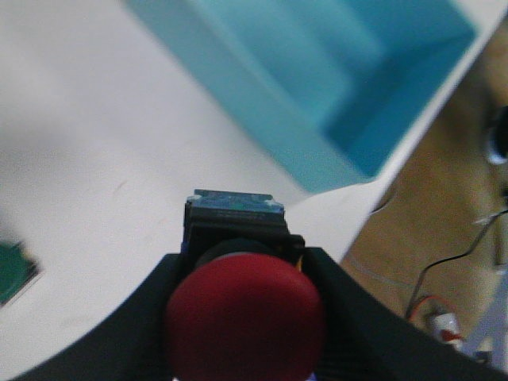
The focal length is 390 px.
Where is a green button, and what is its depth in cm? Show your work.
Position in the image: (13, 263)
Endpoints: (14, 245), (14, 294)
Size in pixels = 294 - 245 = 49 px
Physical size: about 3.3 cm
Depth = focal length * physical size / size in pixels = 390 * 3.3 / 49 = 26.3 cm
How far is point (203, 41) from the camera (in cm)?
36.1
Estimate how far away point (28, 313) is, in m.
0.328
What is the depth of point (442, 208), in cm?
142.0
